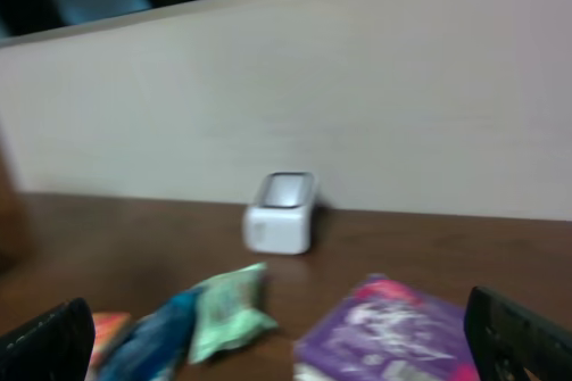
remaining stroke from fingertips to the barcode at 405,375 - 10.5 centimeters
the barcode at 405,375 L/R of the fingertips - right
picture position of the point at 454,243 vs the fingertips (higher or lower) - higher
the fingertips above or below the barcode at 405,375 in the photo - above
